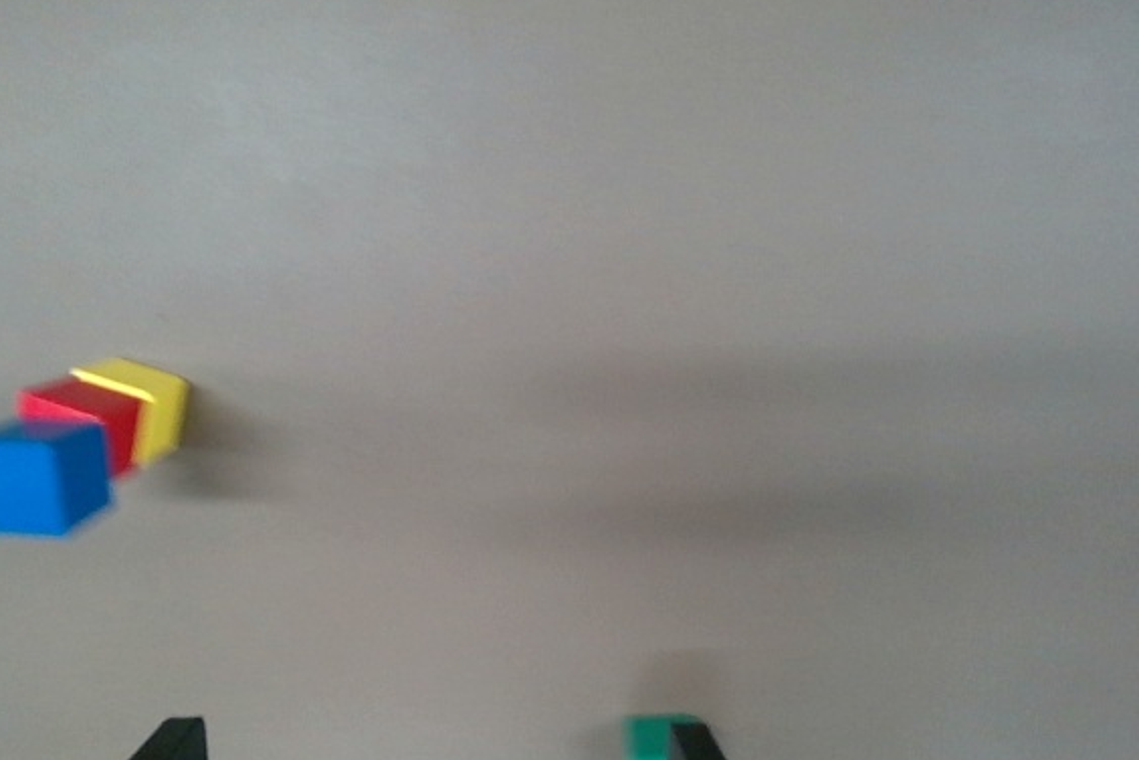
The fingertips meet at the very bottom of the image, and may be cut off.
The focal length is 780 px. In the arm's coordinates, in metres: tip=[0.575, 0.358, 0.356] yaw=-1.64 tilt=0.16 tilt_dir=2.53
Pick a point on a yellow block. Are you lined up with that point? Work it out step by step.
Yellow block: pixel (162, 393)
Going straight down, the gripper lands at: (522, 410)
Error right in the picture ~ -0.227 m
Error up in the picture ~ 0.015 m
Picture right, in the arm's axes = (cos(yaw), sin(yaw)) = (cos(-1.64), sin(-1.64)) = (-0.069, -0.998)
Picture up, in the arm's axes = (-sin(yaw), cos(yaw)) = (0.998, -0.069)
Move = error right * picture right + error up * picture up = -0.227 * (-0.069, -0.998) + 0.015 * (0.998, -0.069) = (0.031, 0.226) m
Goal = tip + move = (0.575, 0.358) + (0.031, 0.226) = (0.606, 0.584) m
Length of the move = sqrt(0.031**2 + 0.226**2) = 0.228 m
Lined up (within 0.02 m)? 0.228 >= 0.02, so no
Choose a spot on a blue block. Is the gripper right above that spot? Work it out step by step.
Blue block: pixel (37, 480)
Going straight down, the gripper lands at: (522, 410)
Error right in the picture ~ -0.235 m
Error up in the picture ~ -0.008 m
Picture right, in the arm's axes = (cos(yaw), sin(yaw)) = (cos(-1.64), sin(-1.64)) = (-0.069, -0.998)
Picture up, in the arm's axes = (-sin(yaw), cos(yaw)) = (0.998, -0.069)
Move = error right * picture right + error up * picture up = -0.235 * (-0.069, -0.998) + (-0.008) * (0.998, -0.069) = (0.008, 0.235) m
Goal = tip + move = (0.575, 0.358) + (0.008, 0.235) = (0.583, 0.593) m
Length of the move = sqrt(0.008**2 + 0.235**2) = 0.235 m
Lined up (within 0.02 m)? 0.235 >= 0.02, so no
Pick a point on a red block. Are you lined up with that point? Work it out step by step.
Red block: pixel (69, 399)
Going straight down, the gripper lands at: (522, 410)
Error right in the picture ~ -0.256 m
Error up in the picture ~ 0.020 m
Picture right, in the arm's axes = (cos(yaw), sin(yaw)) = (cos(-1.64), sin(-1.64)) = (-0.069, -0.998)
Picture up, in the arm's axes = (-sin(yaw), cos(yaw)) = (0.998, -0.069)
Move = error right * picture right + error up * picture up = -0.256 * (-0.069, -0.998) + 0.020 * (0.998, -0.069) = (0.038, 0.254) m
Goal = tip + move = (0.575, 0.358) + (0.038, 0.254) = (0.613, 0.612) m
Length of the move = sqrt(0.038**2 + 0.254**2) = 0.257 m
Lined up (within 0.02 m)? 0.257 >= 0.02, so no
